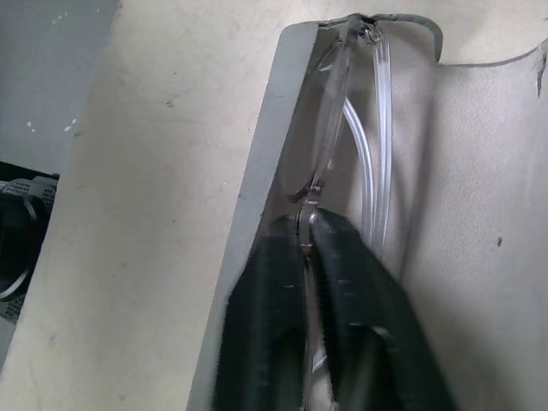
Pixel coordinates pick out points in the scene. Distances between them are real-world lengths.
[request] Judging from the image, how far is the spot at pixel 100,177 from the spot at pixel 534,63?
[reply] 19.5 cm.
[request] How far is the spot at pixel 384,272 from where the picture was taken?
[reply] 7.0 cm.
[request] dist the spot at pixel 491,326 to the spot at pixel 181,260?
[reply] 11.9 cm.
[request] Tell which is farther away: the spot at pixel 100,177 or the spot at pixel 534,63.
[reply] The spot at pixel 100,177.
